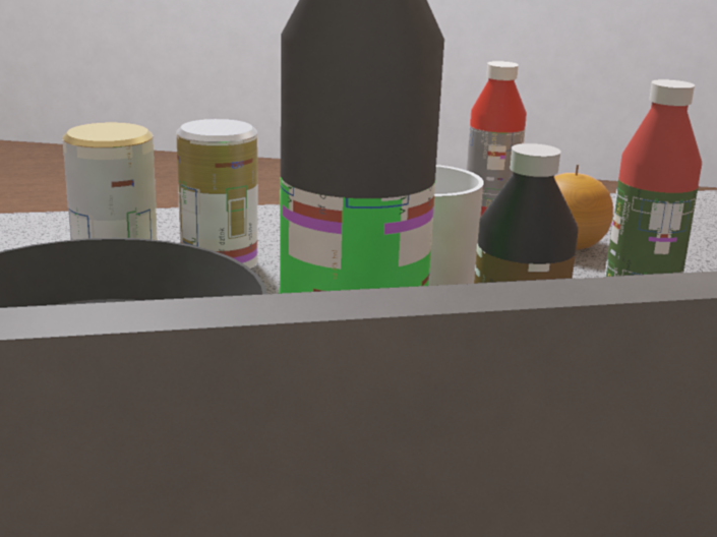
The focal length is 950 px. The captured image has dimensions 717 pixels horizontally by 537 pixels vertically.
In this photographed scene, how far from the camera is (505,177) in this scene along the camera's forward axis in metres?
0.95

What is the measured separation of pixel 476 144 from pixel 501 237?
0.37 meters

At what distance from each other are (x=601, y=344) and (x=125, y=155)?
577mm

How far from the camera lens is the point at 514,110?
0.93m

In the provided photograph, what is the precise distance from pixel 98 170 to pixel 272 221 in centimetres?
21.0

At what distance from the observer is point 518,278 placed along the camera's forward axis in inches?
23.25

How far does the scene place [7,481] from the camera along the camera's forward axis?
25.3 centimetres

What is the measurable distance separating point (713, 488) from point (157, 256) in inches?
20.45

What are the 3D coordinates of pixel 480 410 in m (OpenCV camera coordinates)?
(0.035, 0.041, 0.277)

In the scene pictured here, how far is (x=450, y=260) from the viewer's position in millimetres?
689

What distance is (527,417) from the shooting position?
0.923 ft

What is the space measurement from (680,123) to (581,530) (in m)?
0.46

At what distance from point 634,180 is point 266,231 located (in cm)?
36.0

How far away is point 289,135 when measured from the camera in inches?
19.93

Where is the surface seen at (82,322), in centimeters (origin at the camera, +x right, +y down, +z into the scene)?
(-7.2, 1.4, 24.9)

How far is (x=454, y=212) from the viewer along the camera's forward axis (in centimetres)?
67.6

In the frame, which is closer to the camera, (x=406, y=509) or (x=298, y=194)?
(x=406, y=509)

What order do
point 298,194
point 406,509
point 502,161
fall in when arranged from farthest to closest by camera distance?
point 502,161, point 298,194, point 406,509

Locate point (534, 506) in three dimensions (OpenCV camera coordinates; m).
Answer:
(0.054, 0.074, 0.294)

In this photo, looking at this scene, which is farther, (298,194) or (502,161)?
(502,161)

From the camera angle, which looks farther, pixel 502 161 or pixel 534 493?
pixel 502 161

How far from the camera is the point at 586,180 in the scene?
2.840 ft

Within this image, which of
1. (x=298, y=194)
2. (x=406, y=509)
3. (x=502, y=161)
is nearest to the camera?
(x=406, y=509)
